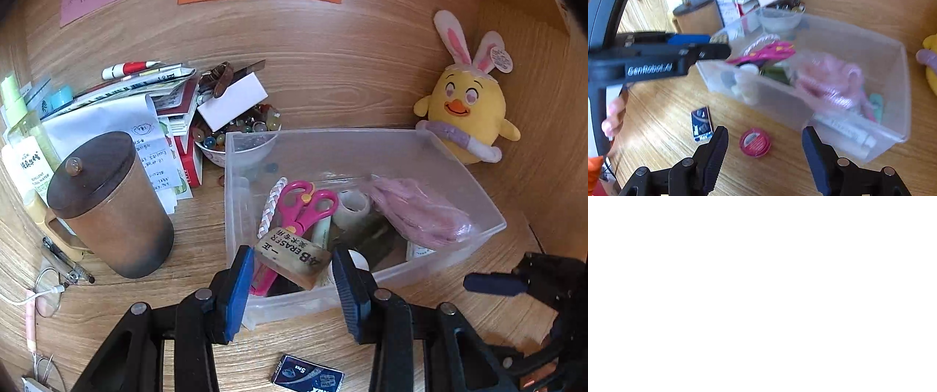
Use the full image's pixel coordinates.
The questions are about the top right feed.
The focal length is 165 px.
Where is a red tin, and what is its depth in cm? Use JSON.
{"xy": [755, 142], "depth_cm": 18.0}
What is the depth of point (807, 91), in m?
0.15
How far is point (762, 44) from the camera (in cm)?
27.6
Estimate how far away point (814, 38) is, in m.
0.26
